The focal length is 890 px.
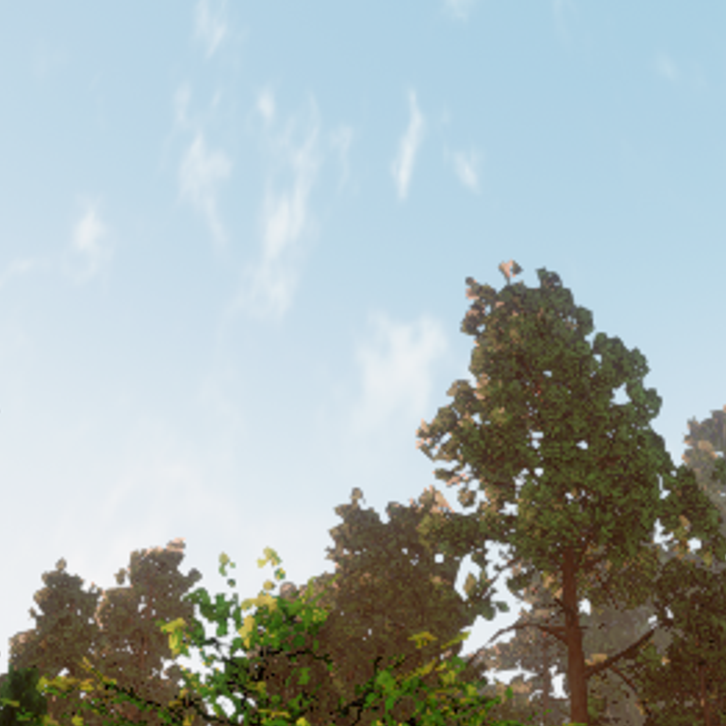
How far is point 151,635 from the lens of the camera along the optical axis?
56.5 meters

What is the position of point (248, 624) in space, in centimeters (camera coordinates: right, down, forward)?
(-218, 506, 1704)

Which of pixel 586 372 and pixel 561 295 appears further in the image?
pixel 561 295

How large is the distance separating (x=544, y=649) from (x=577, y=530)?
2795cm

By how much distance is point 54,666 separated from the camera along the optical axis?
47708 mm

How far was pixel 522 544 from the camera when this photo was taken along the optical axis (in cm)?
4979

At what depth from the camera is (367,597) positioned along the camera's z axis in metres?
58.5

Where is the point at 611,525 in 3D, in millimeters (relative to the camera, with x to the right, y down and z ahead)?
(13481, 8873, 47617)

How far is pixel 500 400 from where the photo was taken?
200 feet

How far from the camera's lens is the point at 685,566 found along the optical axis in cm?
5387

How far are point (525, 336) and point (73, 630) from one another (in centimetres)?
3364

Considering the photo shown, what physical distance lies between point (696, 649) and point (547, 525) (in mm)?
11449

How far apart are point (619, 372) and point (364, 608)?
919 inches

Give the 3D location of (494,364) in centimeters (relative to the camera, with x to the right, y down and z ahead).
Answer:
(918, 22, 6109)

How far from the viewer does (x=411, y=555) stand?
63.7 meters

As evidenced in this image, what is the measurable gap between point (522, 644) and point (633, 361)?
26182 millimetres

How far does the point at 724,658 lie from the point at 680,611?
4.05 m

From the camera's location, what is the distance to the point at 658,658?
50.9 m

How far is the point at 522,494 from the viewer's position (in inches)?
1880
